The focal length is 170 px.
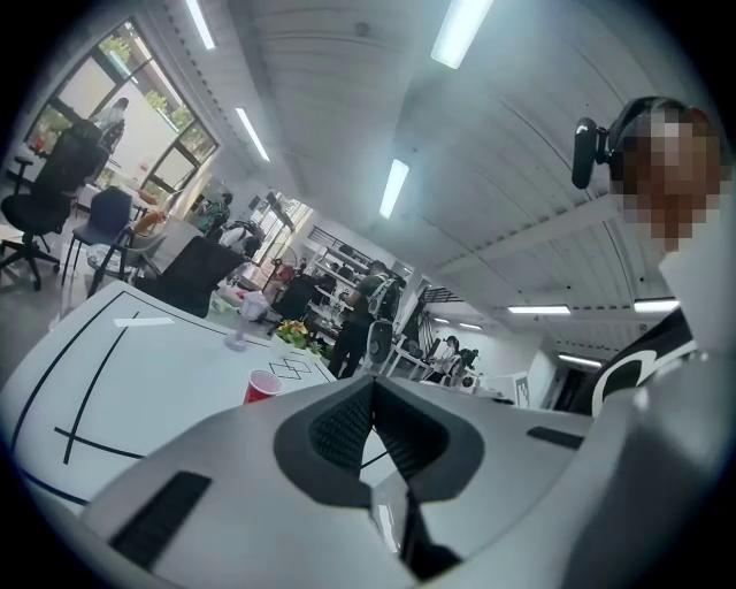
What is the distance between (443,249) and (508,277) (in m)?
1.292

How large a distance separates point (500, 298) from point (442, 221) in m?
2.259

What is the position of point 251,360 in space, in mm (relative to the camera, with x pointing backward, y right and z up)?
(-442, -354, -200)

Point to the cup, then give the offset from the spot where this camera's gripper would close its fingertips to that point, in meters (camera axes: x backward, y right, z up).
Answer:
[262,385], offset (-0.202, -0.237, -0.144)

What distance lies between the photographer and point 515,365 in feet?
11.815

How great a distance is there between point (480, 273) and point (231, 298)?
4.004 m

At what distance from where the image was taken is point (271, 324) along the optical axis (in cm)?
255.8

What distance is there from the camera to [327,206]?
3.679 meters

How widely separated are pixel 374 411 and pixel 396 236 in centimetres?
364.3

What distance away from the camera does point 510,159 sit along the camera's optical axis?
3.650 feet

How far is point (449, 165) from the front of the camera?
156.0 cm

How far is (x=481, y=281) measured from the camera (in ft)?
10.328

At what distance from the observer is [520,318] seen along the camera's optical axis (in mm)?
3418

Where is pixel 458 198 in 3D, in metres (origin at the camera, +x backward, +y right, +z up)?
(-1.905, 1.112, 1.206)

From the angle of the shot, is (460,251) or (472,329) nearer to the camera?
(460,251)

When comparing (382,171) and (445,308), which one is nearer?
(382,171)

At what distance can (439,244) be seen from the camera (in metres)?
2.989
